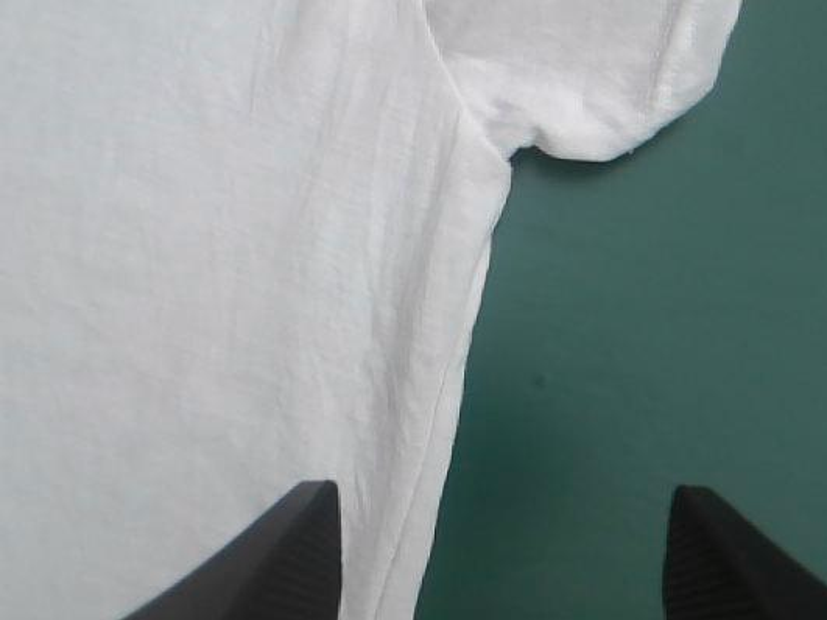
The remaining forward travel before the fingers are even with the T-shirt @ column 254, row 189 is 14 cm.
In this camera frame, the fingers aim at the T-shirt once they move up.
Centering the tool tip on the T-shirt calls for a sideways translation of 8 cm to the left.
